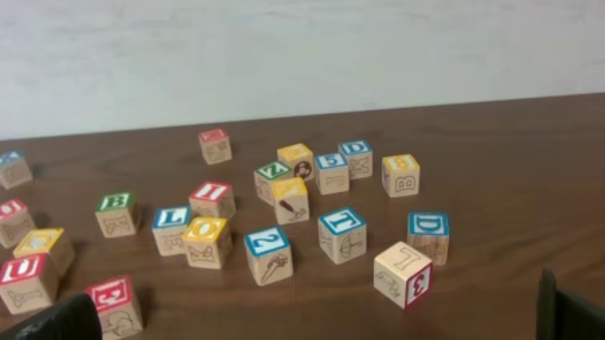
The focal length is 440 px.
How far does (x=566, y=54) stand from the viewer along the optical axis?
1.949 feet

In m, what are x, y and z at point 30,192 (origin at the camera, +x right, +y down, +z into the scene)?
(-0.303, 0.026, 0.492)

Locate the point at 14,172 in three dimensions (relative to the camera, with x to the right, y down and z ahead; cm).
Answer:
(-32.8, 0.3, 50.3)

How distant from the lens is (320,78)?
0.601m

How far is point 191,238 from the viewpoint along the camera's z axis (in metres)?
0.348

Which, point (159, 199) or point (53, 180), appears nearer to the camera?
point (159, 199)

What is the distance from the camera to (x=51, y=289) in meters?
0.340

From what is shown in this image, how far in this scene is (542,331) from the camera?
0.094 m

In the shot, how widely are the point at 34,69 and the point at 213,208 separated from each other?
369mm

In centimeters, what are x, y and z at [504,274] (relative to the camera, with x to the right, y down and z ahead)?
(15.5, 8.0, 32.6)

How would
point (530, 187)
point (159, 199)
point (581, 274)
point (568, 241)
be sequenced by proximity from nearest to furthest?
point (581, 274)
point (568, 241)
point (530, 187)
point (159, 199)

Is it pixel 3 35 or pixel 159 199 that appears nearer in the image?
pixel 159 199

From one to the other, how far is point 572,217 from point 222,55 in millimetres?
444

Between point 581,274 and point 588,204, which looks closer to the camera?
point 581,274

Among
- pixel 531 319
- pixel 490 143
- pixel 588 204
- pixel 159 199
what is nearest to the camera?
pixel 531 319

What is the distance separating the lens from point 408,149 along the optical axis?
51.2 cm

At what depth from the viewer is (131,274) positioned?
361mm

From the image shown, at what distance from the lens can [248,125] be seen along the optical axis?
605 millimetres

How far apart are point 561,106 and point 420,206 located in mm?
321

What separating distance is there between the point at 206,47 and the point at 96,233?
28.0 cm

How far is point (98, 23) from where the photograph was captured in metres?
0.555

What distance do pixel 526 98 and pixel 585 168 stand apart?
202mm

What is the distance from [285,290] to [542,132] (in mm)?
387
